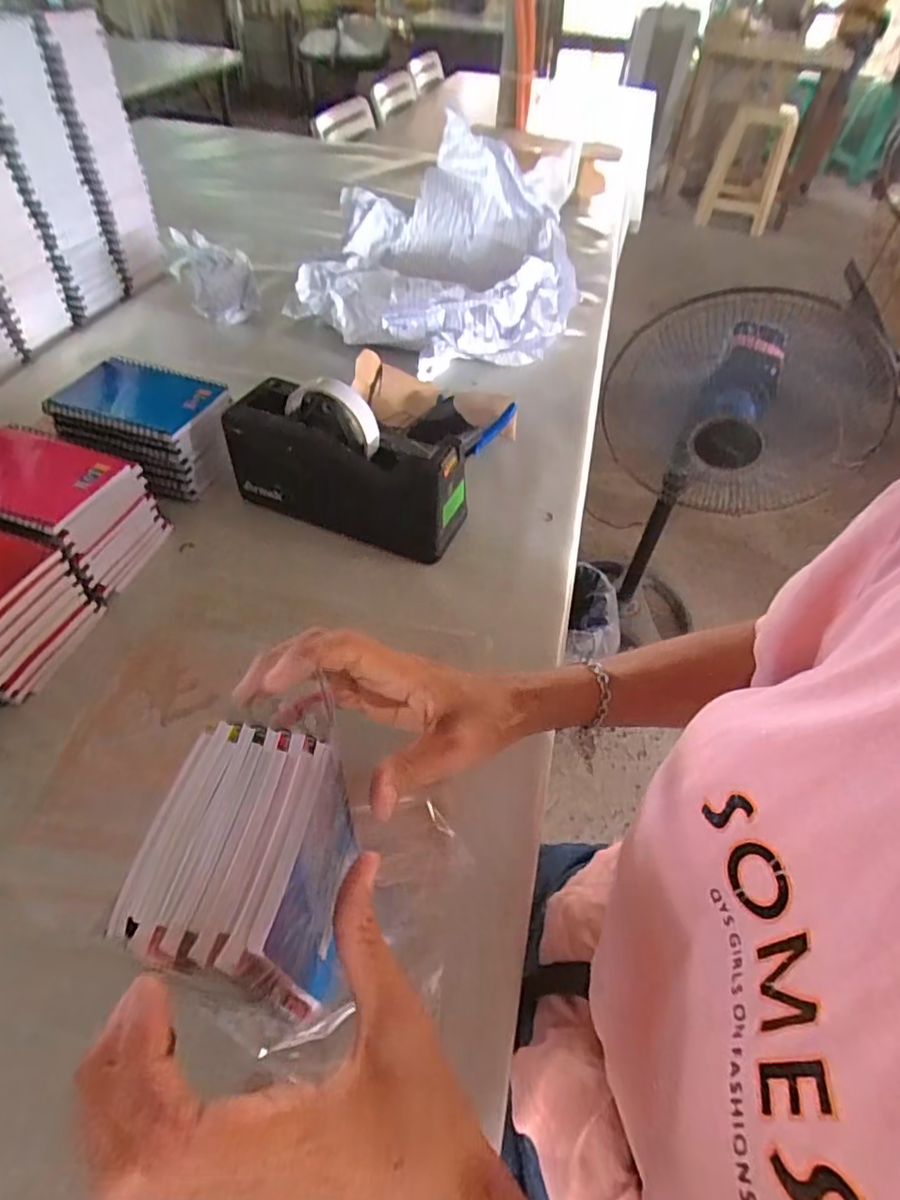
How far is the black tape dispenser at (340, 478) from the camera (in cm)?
51.9
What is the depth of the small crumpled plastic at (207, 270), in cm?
77.9
